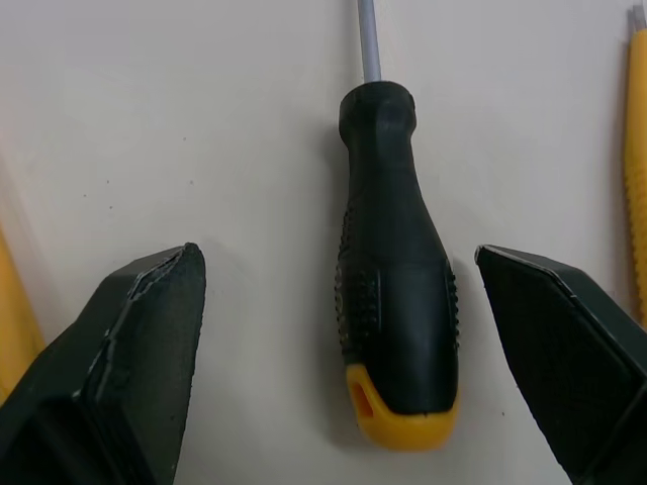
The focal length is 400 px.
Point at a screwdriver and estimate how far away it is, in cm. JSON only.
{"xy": [396, 300], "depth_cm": 8.2}
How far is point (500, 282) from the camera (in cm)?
8.6
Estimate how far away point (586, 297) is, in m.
0.064
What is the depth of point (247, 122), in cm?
12.0
